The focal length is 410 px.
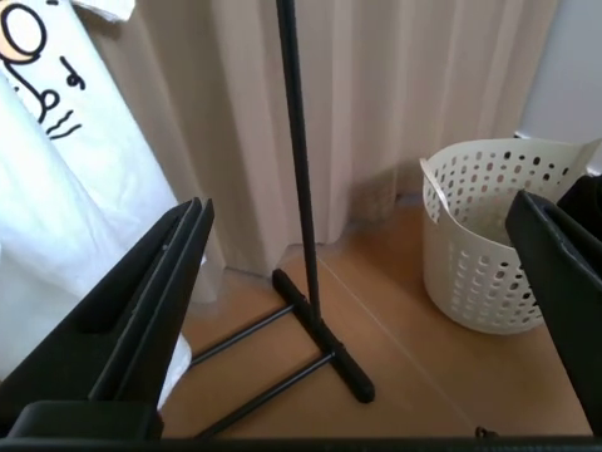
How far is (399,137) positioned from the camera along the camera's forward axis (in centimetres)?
107.3

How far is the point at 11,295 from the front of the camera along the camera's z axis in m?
0.373

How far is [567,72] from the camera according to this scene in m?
1.152

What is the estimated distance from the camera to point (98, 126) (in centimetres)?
50.9

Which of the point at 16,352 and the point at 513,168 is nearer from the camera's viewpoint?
the point at 16,352

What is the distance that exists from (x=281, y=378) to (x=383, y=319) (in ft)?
0.930

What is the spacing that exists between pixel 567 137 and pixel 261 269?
103.3cm

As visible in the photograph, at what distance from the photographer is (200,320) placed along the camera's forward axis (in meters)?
1.063

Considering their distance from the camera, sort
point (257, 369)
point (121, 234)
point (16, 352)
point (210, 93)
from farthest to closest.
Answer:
1. point (257, 369)
2. point (210, 93)
3. point (121, 234)
4. point (16, 352)

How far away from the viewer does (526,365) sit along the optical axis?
34.65 inches

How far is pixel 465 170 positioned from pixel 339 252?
41.7cm

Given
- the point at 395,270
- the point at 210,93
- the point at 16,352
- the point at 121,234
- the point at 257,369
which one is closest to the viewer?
the point at 16,352

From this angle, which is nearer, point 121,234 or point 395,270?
point 121,234

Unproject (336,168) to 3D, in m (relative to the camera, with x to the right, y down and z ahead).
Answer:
(0.091, -0.141, 1.008)

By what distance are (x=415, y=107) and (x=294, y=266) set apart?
1.783ft

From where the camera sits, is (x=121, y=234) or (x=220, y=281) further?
(x=220, y=281)

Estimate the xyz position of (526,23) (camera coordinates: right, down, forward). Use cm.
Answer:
(62.9, -56.6, 109.3)

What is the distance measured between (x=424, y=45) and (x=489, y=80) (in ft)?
1.092

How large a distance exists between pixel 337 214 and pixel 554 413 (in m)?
0.675

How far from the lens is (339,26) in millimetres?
781

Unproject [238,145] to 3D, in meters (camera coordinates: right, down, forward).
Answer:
(-0.118, -0.159, 0.815)

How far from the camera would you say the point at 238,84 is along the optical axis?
0.745 metres

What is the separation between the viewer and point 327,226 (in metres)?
1.119
